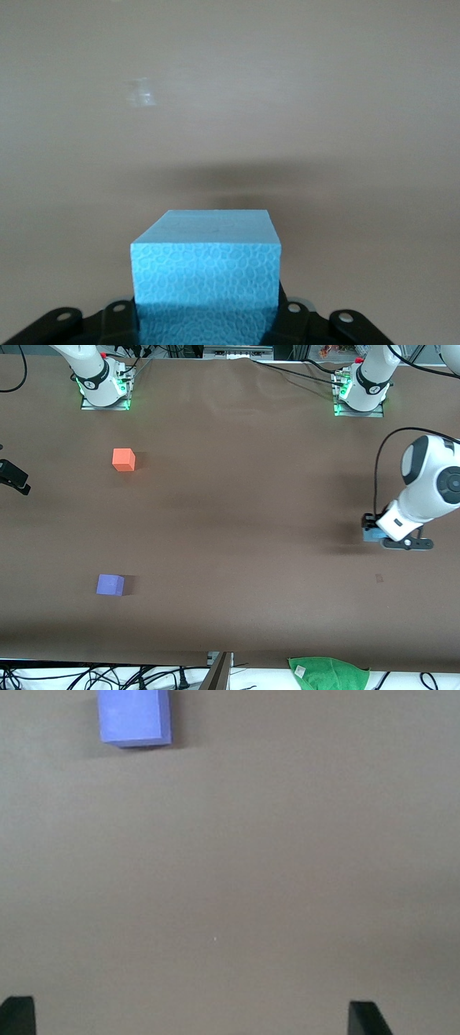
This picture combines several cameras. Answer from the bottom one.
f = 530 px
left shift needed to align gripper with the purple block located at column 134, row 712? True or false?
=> true
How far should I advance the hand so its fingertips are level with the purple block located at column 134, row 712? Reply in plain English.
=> The purple block located at column 134, row 712 lies ahead of the gripper tips, along the gripper axis, by 0.366m.
